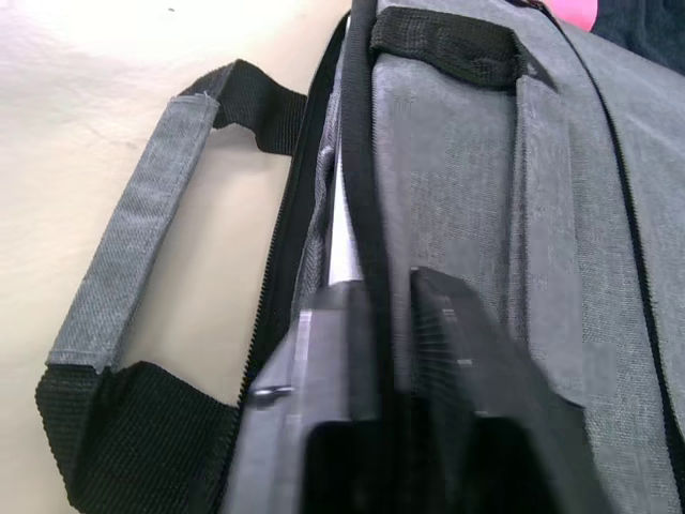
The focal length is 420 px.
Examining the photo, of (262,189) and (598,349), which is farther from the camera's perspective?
(262,189)

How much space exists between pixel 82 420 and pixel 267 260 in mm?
64

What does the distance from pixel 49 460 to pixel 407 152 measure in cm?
12.0

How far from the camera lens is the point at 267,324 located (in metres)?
0.116

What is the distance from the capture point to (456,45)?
0.135 meters

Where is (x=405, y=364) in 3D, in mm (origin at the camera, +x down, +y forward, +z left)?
(21, 79, -12)

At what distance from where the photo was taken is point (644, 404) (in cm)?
10.1

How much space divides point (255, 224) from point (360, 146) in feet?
0.164

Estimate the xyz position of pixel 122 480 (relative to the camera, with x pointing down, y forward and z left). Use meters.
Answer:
(0.048, 0.088, 0.047)

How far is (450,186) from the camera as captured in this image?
11.8cm

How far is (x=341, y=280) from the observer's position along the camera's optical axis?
90mm

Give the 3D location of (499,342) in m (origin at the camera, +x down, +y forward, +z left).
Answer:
(0.014, 0.067, -0.025)

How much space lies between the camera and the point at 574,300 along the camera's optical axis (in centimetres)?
10.3

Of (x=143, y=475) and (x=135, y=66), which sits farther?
(x=135, y=66)

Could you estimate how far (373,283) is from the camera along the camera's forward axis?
0.089m

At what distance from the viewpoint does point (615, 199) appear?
13.4 cm

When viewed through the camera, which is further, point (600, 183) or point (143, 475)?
point (600, 183)

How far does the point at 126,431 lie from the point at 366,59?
121 mm

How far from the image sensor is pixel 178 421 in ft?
0.318

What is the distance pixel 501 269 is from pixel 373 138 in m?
0.048
